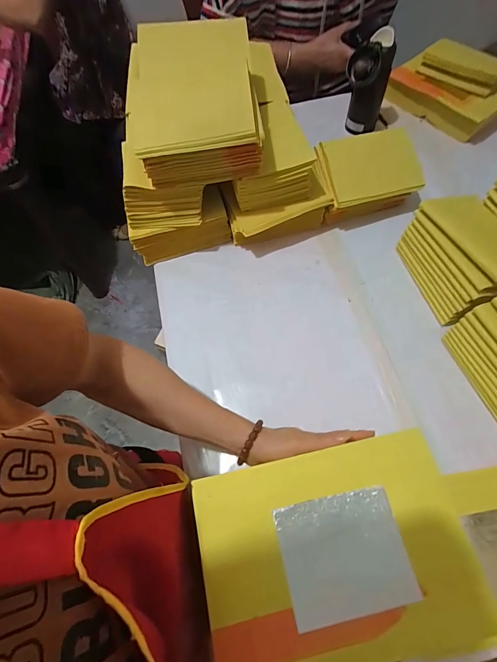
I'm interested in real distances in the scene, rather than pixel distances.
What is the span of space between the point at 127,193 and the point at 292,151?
1.028 feet

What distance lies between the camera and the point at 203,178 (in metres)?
0.48

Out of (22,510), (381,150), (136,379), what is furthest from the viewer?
(381,150)

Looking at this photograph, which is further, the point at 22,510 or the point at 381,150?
the point at 381,150

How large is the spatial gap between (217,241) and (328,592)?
20.18 inches

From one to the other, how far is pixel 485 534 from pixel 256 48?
2.667ft

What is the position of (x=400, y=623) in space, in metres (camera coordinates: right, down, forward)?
(0.121, 0.233, 0.261)

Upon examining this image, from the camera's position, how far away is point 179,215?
52.6 cm

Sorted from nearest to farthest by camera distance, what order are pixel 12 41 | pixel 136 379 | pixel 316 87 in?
1. pixel 136 379
2. pixel 316 87
3. pixel 12 41

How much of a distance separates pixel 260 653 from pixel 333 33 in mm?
1057

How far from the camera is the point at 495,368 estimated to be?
428 millimetres

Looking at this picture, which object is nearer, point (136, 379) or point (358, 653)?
point (358, 653)

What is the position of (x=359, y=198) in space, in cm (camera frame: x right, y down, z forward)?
(19.2, -22.8, 56.6)

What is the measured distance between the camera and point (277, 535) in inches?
11.38

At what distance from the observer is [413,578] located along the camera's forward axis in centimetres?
27.2

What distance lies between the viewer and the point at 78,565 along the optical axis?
165 mm

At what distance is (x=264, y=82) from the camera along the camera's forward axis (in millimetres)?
587

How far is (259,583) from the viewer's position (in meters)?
0.28

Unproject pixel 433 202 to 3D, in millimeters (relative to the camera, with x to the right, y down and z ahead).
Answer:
(280, -195, 497)

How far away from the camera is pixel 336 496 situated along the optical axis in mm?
302

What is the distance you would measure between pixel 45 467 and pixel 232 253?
1.575 feet

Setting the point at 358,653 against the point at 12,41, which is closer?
the point at 358,653

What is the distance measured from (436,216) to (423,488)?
40.1 cm
